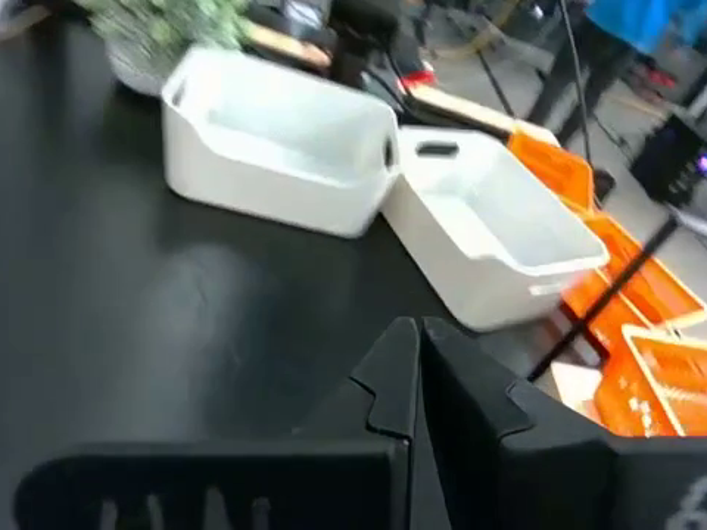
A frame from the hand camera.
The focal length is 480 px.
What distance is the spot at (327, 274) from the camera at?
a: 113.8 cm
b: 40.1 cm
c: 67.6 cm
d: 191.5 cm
b
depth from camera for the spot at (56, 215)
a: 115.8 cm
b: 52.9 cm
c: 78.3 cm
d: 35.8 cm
d
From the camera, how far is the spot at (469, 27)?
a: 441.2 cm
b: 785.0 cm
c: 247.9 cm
a
